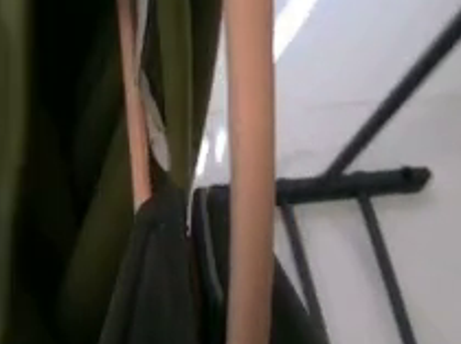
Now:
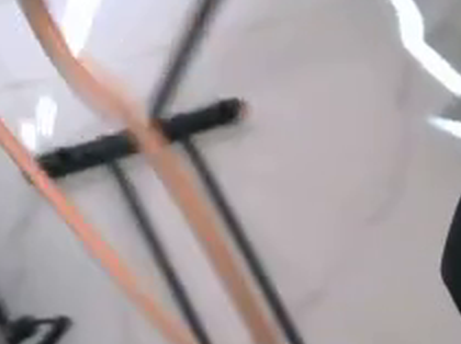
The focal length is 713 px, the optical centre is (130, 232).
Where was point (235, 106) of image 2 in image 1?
[421, 175]
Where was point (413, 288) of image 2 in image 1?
out of view
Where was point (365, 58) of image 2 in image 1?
out of view
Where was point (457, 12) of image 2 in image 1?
out of view
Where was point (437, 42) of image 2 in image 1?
out of view
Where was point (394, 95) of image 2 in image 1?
out of view
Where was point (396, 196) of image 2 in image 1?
out of view
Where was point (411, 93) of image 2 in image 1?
out of view
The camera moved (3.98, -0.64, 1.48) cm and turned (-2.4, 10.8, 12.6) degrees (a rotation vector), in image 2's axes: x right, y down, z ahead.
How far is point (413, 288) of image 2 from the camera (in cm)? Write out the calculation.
Match in image 1: out of view, so can't triangulate
Depth ≈ 122.4 cm
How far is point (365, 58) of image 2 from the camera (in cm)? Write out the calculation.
Match in image 1: out of view, so can't triangulate
Depth ≈ 139.2 cm
